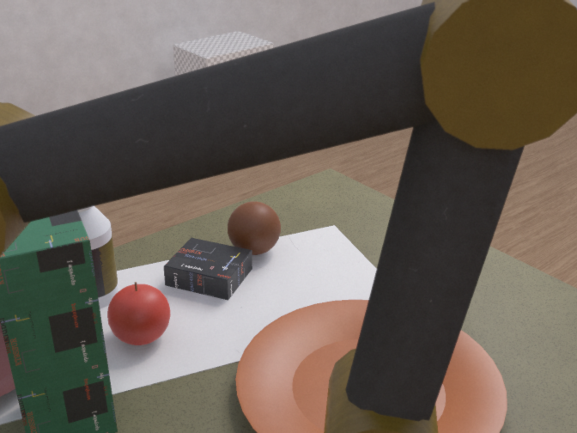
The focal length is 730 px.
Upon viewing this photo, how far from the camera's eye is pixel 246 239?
2.862 ft

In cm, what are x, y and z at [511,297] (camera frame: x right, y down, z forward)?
(25.5, 9.3, 83.8)

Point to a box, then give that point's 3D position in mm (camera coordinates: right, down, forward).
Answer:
(208,268), at (-92, 60, 831)

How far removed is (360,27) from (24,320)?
1.198 ft

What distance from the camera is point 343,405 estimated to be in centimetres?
44.0

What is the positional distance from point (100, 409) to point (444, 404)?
31.3 centimetres

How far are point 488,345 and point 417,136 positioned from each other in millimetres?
467

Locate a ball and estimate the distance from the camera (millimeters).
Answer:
(254, 227), 869 millimeters

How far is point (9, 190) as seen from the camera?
367 millimetres

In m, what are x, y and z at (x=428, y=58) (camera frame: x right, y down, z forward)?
(0.059, -0.066, 0.306)

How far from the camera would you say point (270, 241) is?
34.70 inches

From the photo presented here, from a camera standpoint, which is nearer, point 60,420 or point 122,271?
point 60,420

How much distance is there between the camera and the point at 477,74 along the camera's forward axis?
0.307m

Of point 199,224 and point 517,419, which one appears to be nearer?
point 517,419

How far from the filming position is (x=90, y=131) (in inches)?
13.99

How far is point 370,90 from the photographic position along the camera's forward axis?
1.071 ft

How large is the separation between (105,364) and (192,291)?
23.7cm

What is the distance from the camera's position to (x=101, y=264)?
0.786 meters

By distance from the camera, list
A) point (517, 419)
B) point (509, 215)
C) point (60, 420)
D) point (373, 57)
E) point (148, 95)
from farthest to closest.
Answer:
point (509, 215)
point (517, 419)
point (60, 420)
point (148, 95)
point (373, 57)
